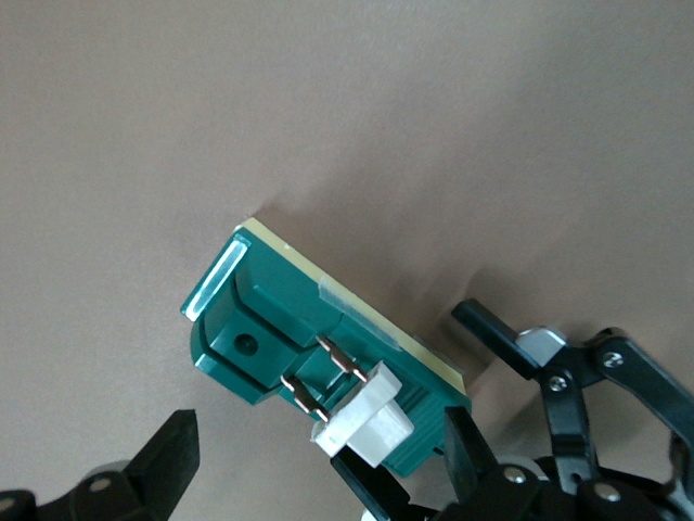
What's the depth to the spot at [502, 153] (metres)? 0.161 metres
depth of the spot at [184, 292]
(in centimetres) 19.1 centimetres
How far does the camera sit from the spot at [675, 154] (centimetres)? 15.6 centimetres
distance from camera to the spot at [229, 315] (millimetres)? 143 millimetres
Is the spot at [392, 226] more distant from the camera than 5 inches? Yes
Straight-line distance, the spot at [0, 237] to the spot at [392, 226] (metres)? 0.179 metres
